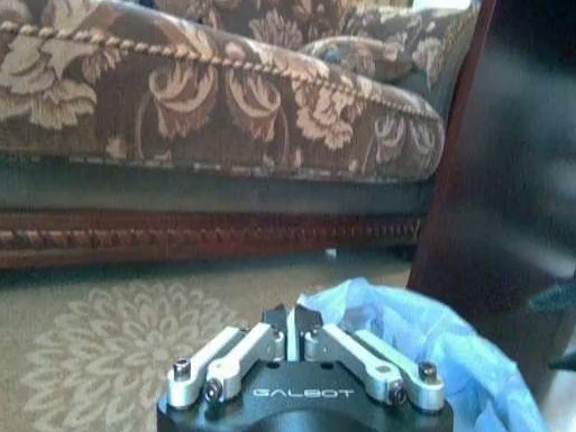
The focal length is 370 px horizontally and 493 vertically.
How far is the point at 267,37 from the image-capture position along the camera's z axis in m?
1.402

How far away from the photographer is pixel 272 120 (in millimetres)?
804

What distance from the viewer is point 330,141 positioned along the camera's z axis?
0.910 metres

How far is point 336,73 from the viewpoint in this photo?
937mm

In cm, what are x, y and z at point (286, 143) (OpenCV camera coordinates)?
(-0.3, -12.6, 83.5)

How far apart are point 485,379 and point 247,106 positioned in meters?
0.565

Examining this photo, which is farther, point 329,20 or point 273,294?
point 329,20

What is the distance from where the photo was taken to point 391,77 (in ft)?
4.140

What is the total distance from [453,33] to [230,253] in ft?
3.139

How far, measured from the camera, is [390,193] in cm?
121.8

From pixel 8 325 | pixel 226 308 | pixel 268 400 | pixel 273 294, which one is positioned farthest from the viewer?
pixel 273 294

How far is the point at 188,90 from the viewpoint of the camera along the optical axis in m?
0.689

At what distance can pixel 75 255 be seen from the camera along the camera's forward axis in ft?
2.299

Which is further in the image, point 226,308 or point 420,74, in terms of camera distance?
point 420,74

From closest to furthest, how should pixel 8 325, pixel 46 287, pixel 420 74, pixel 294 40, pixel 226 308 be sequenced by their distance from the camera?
1. pixel 8 325
2. pixel 46 287
3. pixel 226 308
4. pixel 420 74
5. pixel 294 40

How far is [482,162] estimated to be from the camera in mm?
785

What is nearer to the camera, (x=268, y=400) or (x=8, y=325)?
(x=268, y=400)

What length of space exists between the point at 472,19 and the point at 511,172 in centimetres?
58.6

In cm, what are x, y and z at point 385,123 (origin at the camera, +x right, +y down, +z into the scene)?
(27.4, -19.5, 103.4)

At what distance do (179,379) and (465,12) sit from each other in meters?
1.433

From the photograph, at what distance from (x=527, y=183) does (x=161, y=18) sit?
2.935ft

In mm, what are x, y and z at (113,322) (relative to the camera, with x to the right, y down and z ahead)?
(-352, 161, 726)

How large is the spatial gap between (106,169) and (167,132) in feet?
0.449
